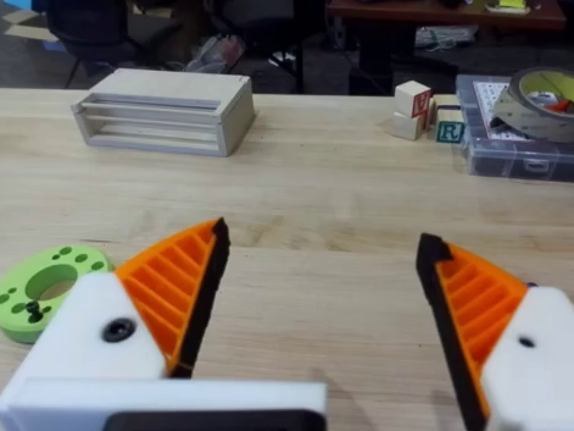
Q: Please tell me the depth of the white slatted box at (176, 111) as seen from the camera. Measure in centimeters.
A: 52.3 centimeters from the camera.
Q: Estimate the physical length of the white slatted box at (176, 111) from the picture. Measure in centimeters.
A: Best guess, 20.9 centimeters.
